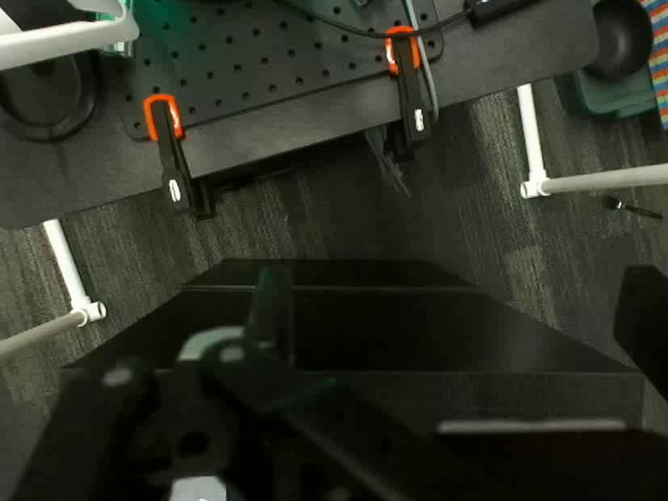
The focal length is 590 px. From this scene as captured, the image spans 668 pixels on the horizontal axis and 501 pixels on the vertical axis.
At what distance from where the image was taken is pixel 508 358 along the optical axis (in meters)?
0.533

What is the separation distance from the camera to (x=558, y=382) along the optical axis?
1.640 feet

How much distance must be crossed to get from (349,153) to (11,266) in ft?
2.775

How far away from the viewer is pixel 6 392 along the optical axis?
149.4 cm

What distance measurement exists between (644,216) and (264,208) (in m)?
0.949

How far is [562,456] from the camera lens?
0.287ft

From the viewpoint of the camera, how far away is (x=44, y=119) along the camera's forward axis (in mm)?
552

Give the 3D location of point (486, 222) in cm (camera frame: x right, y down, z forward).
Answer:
(37.9, -6.9, 144.3)

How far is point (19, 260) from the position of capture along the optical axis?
144.4 cm

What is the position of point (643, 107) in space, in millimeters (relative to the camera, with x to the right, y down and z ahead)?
(714, -329, 1327)

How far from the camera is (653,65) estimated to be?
1306mm

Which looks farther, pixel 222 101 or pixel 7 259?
pixel 7 259

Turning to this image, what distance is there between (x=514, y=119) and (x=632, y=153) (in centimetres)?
32.5

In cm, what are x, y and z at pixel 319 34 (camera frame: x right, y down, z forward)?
(-1.3, -19.9, 54.6)

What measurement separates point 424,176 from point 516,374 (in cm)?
97.8

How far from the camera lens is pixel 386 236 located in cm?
144.0

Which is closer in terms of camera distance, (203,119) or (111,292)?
(203,119)

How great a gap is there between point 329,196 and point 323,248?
0.126 meters

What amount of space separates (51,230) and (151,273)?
238 millimetres

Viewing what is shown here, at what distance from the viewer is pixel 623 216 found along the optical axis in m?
1.448
